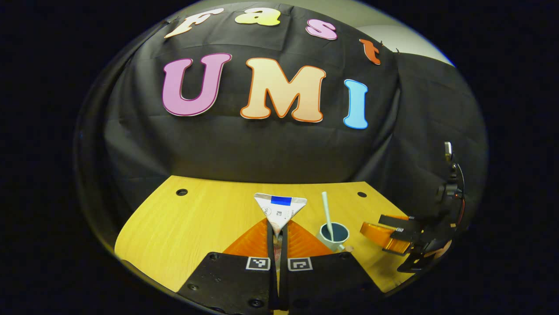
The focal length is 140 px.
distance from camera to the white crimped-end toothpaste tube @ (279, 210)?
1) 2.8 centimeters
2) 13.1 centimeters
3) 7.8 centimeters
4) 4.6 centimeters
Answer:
2
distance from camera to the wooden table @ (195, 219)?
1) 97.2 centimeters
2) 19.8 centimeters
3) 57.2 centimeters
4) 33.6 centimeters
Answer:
4
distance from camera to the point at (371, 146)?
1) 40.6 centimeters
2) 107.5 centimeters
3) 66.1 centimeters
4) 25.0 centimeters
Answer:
3
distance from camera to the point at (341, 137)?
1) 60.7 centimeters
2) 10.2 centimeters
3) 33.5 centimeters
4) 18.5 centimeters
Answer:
1
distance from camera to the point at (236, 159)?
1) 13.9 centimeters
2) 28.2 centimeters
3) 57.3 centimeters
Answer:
3
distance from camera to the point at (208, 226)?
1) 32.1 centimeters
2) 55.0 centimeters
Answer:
1
